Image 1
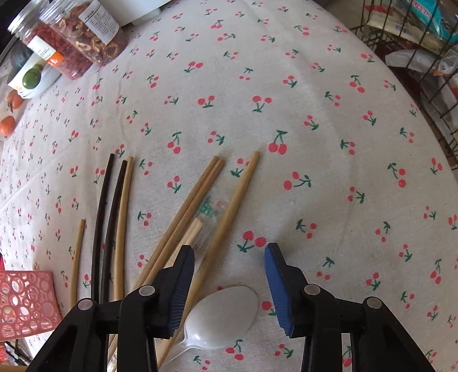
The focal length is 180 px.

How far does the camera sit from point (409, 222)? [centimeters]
10.2 centimeters.
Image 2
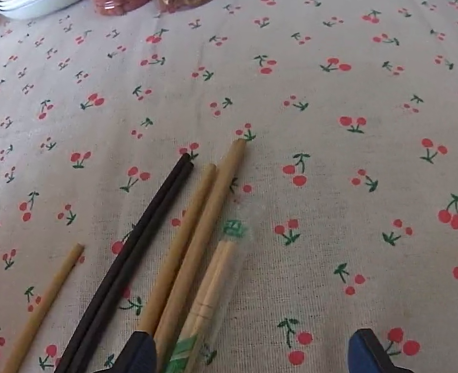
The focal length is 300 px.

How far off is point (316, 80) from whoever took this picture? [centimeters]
18.8 centimeters.
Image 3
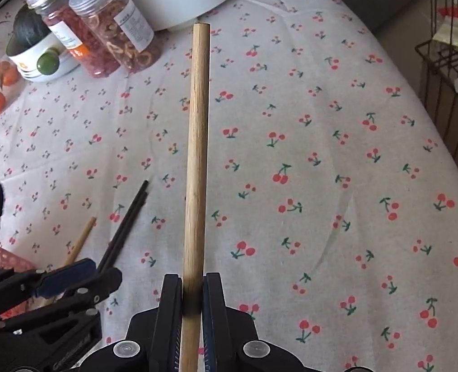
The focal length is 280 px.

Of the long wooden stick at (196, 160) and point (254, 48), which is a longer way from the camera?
Point (254, 48).
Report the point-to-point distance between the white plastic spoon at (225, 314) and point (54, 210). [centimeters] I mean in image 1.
20.4 centimeters.
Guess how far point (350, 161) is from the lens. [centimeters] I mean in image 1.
12.1 centimeters.
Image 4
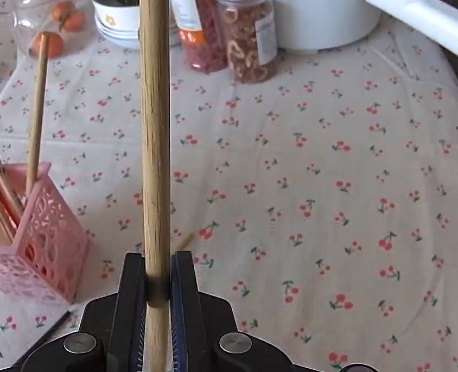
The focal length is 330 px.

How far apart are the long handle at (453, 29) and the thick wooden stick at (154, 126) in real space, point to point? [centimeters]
33.9 centimeters.
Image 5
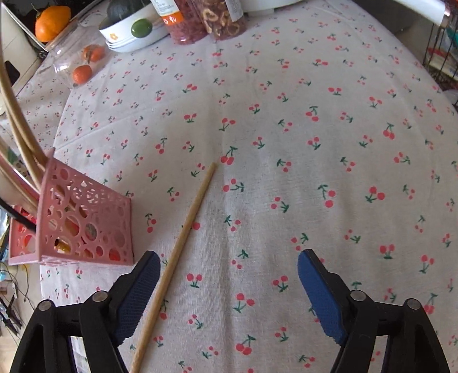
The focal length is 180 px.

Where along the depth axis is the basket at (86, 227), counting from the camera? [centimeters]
13.1 centimeters.
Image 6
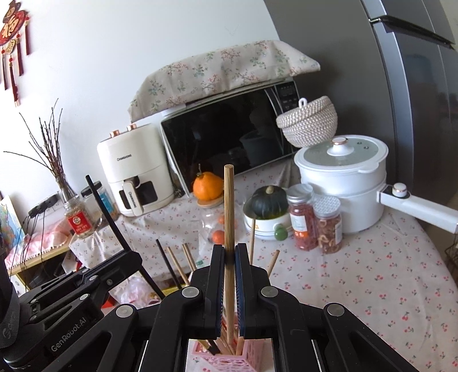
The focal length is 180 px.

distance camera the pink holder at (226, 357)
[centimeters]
20.2 centimeters.
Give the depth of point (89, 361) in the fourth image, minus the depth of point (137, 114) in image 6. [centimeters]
-41.0 centimeters.
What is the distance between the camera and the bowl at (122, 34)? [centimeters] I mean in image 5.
23.1 centimeters.
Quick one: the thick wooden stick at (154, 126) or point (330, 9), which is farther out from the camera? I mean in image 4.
Point (330, 9).
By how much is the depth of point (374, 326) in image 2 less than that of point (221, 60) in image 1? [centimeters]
3.9 centimeters.
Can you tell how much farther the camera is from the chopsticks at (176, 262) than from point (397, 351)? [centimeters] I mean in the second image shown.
3.2 centimeters.
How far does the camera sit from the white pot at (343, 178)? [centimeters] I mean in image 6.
37.1 centimeters.
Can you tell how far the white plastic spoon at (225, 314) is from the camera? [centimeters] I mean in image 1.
11.9 centimeters.
